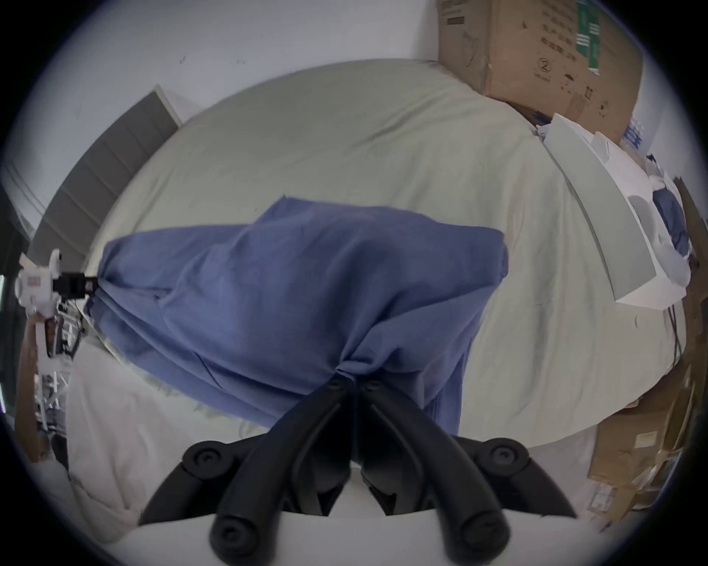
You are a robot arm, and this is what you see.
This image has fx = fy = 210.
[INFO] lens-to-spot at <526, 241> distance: 0.132 m
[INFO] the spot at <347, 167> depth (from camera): 0.190 m
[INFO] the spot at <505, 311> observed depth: 0.115 m
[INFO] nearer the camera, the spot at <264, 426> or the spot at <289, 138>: the spot at <264, 426>
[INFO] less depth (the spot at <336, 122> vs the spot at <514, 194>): the spot at <514, 194>
